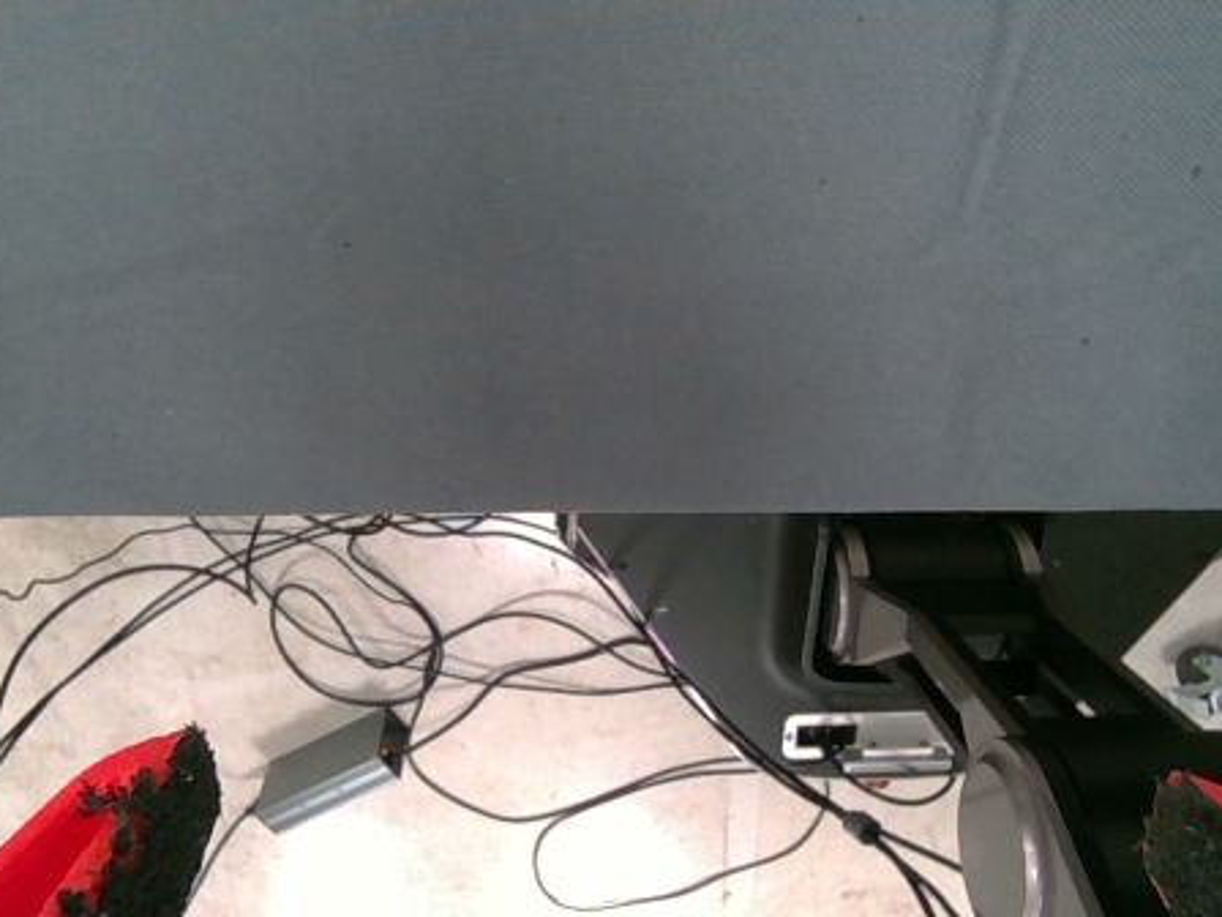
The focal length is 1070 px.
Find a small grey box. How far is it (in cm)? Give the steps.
Position in the image: (355, 757)
Edge pixels: (257, 803), (408, 735)
Span in pixels = sqrt((408 - 257)^2 + (803 - 735)^2) = 166 px
Real span ≈ 23.7 cm
Depth = focal length * real span / span in pixels = 1070 * 23.7 / 166 = 152.8 cm
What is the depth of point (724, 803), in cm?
158.6
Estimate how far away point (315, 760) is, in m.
1.493
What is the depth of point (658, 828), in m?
1.615
